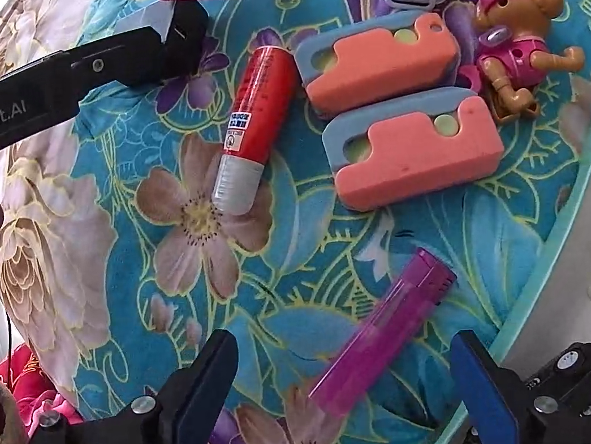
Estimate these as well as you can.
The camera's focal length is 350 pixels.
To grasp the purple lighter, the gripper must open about 19 mm.
